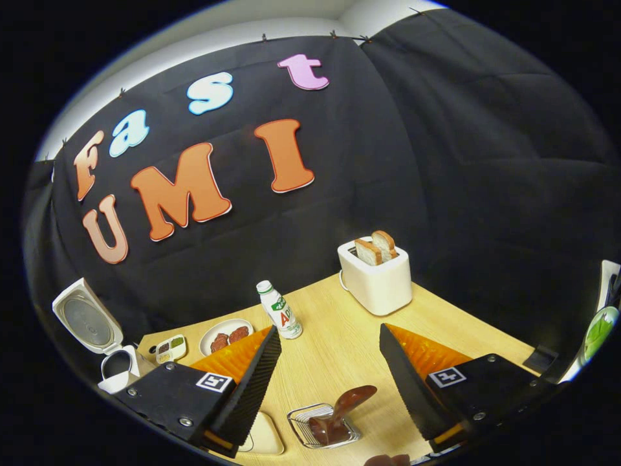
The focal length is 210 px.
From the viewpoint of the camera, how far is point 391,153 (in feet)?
2.630

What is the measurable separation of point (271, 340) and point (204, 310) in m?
0.830

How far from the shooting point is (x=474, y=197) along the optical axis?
59.3 cm

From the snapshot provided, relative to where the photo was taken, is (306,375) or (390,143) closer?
(306,375)

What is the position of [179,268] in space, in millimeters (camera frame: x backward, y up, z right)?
(-701, -158, -531)

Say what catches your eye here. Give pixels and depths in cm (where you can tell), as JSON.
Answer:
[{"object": "plate", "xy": [225, 336], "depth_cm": 55.0}, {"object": "wire holder", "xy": [305, 427]}, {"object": "desk", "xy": [459, 323], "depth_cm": 32.1}, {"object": "toaster", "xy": [376, 275], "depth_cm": 41.7}, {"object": "bottle", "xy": [278, 310], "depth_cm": 45.3}]

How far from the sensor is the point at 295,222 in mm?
775

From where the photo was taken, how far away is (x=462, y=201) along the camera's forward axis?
2.138 feet

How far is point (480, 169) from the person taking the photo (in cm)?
52.4

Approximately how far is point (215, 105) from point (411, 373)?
92.9 centimetres

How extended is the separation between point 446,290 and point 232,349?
1.098 m

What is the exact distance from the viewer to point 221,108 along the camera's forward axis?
1.980ft

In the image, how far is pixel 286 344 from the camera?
1.528ft

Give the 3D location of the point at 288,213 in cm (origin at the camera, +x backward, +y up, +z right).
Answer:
(-76.1, 8.2, -8.0)

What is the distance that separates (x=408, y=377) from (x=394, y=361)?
0.027m

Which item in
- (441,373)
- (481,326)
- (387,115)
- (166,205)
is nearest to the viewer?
(441,373)

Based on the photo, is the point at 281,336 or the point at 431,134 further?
the point at 431,134

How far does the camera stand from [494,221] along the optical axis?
0.533 metres
